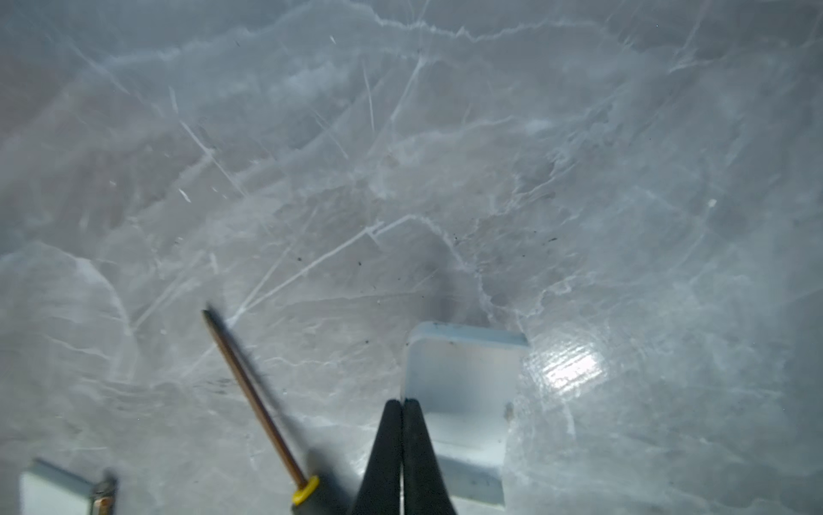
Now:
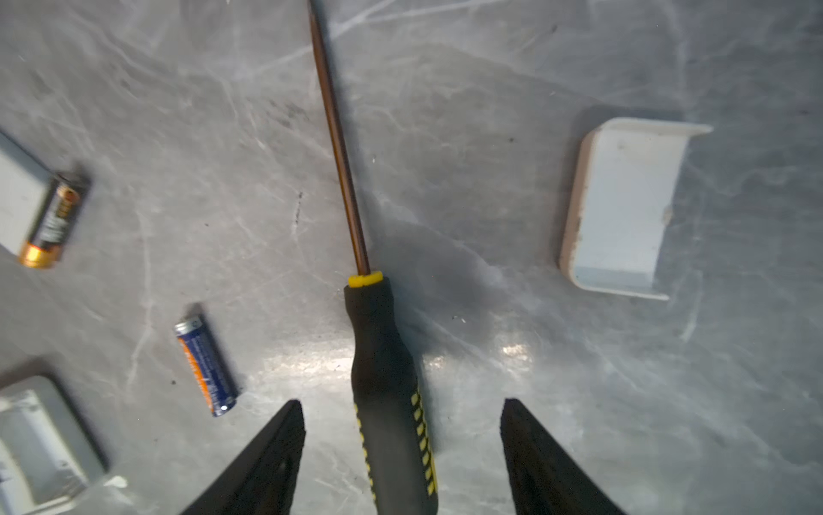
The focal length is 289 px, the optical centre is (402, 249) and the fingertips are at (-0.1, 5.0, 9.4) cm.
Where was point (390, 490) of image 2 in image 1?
out of view
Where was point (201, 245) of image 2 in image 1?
[196, 498]
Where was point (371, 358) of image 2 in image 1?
out of view
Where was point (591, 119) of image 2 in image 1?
[412, 305]
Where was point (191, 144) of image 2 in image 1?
[169, 430]
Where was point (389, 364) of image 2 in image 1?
out of view
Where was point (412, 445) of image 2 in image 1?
out of view
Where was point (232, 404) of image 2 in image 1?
out of view
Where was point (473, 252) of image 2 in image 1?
[377, 429]
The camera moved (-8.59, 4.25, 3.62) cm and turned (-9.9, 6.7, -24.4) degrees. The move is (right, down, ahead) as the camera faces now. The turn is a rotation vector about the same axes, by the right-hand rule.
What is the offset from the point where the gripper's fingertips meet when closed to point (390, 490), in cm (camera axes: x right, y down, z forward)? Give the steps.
In image 1: out of view, so can't triangulate
Estimated depth ≈ 10.9 cm
Right of the camera ≈ -0.4 cm
Down from the camera ≈ 8.5 cm
From the fingertips = (right, down, depth) − fingertips = (-0.4, 8.5, 10.9) − (-0.1, 5.0, 9.4) = (-0.3, 3.5, 1.5) cm
Would closing now pinch that exact spot? no
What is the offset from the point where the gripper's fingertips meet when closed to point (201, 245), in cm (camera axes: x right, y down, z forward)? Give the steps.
In image 1: (196, 498)
Lens distortion: small
With the camera's turn undone = (196, 498) rotated by (9.9, -6.7, 24.4) degrees = (87, 335)
Parallax in x = 87 − 201 = -114 px
Pixels from centre = 87 − 402 = -315 px
Depth = (focal length × move right − pixels from centre × move ahead) ÷ parallax = (289 × (-8.59) − (-315) × 3.62) ÷ (-114) = (-2482.51 − (-1140.3)) ÷ (-114) = -1342.21 ÷ (-114) = 11.8 cm
Right of the camera = (x − centre x) × depth ÷ focal length = (201 − 402) × 11.8 ÷ 289 = -8.2 cm
Down from the camera = (y − centre y) × depth ÷ focal length = (245 − 249) × 11.8 ÷ 289 = -0.2 cm
From the fingertips = (right, down, depth) − fingertips = (-8.2, -0.2, 11.8) − (-0.1, 5.0, 9.4) = (-8.1, -5.2, 2.4) cm
Would closing now pinch that exact spot? no
